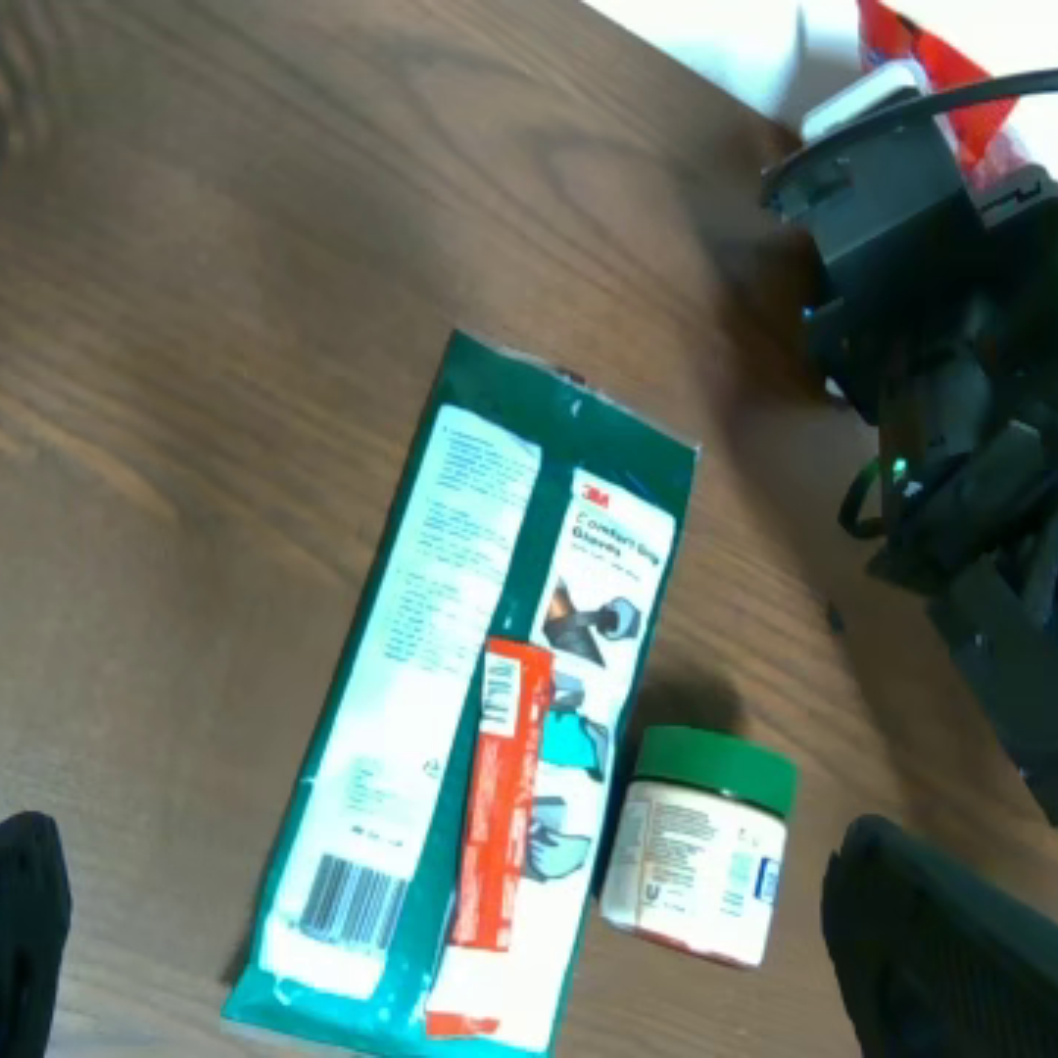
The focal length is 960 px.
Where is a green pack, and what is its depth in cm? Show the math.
Position in the image: (545, 486)
Edges: (337, 675), (611, 763)
Apparent size = √((611 − 337)² + (763 − 675)²) = 288 px
True size ≈ 12.8 cm
Distance = focal length × true size / apparent size = 960 × 12.8 / 288 = 42.7 cm
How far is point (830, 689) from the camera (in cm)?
48.6
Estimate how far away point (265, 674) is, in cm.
38.6
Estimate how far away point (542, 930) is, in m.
0.393
